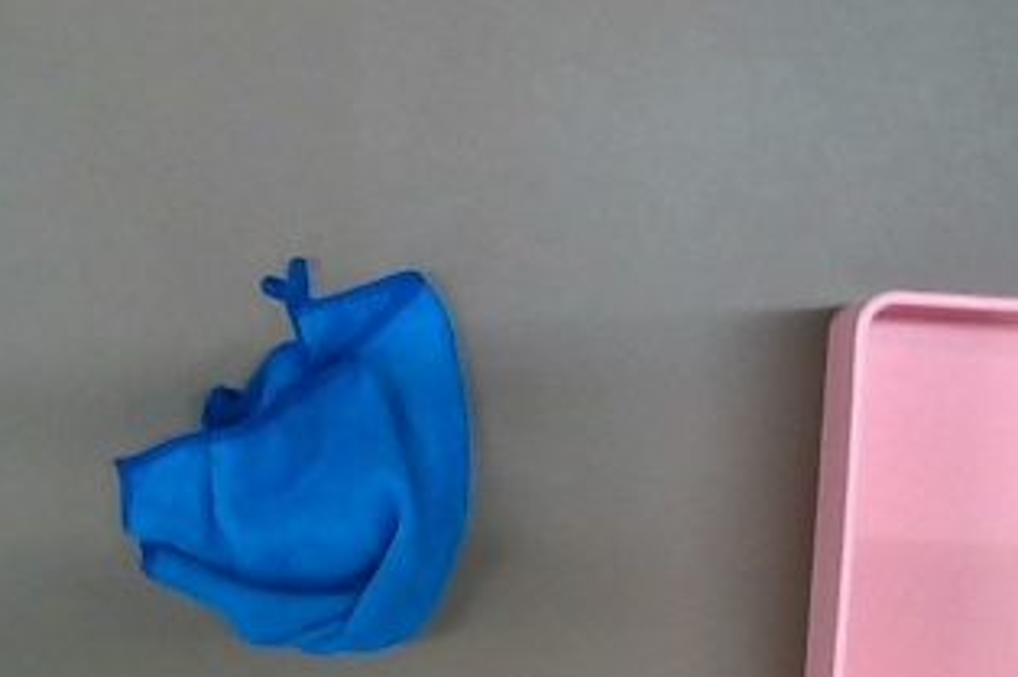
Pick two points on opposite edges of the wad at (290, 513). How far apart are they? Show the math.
Physical span: about 15.1 cm
Endpoints: (279, 645), (311, 293)
Span in pixels = sqrt((311 - 279)^2 + (645 - 293)^2) = 353 px
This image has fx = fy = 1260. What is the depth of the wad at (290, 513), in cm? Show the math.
Distance = focal length * physical span / span in pixels = 1260 * 15.1 / 353 = 53.9 cm
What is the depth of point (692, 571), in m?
0.57
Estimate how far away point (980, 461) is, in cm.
55.8
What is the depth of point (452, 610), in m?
0.57
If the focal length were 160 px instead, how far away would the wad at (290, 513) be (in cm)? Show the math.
Distance = focal length * physical span / span in pixels = 160 * 15.1 / 353 = 6.8 cm
